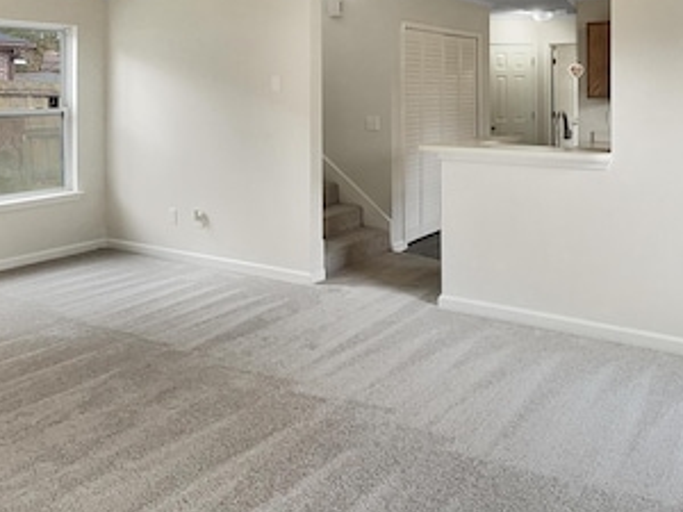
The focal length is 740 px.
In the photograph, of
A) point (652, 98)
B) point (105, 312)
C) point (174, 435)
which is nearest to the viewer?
point (174, 435)

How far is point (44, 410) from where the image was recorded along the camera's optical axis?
3.40 meters

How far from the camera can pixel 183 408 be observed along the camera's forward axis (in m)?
3.38

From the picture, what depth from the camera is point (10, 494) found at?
2699 millimetres

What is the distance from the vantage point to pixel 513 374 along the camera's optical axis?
3668mm

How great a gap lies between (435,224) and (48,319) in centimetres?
386

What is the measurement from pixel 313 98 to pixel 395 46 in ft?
4.36

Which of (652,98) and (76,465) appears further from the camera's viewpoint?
(652,98)

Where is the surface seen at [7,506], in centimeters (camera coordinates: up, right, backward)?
(-83, -110, -262)

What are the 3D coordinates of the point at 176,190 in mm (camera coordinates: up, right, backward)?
(558, -1353, -6292)

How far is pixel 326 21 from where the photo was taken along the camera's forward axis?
6.66 m

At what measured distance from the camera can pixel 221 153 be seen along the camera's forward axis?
19.4 feet

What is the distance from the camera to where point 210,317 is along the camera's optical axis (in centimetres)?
477

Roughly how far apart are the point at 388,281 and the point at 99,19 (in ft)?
11.2

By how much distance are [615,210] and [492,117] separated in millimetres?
5424

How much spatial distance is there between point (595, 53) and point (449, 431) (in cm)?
404

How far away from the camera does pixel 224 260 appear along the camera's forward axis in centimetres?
605

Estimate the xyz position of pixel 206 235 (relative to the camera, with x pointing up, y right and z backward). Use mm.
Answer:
(176, -1082, -6147)

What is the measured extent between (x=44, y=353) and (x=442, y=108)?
4.31 metres

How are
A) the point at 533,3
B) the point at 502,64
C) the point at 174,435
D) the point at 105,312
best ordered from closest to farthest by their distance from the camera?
the point at 174,435, the point at 105,312, the point at 533,3, the point at 502,64

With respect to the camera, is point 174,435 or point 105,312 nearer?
point 174,435

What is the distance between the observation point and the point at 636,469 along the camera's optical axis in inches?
106

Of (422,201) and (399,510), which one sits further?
(422,201)
